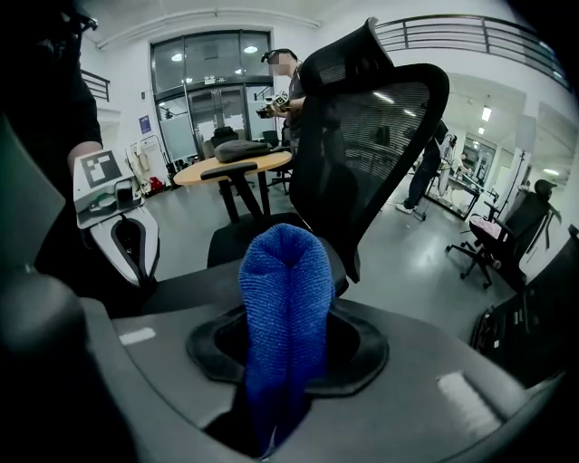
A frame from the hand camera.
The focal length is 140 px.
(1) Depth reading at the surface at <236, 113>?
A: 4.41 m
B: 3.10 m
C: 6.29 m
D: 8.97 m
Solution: B
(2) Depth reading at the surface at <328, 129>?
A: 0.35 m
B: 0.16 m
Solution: A
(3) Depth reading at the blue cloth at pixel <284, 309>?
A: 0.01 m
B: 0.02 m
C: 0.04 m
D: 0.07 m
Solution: D
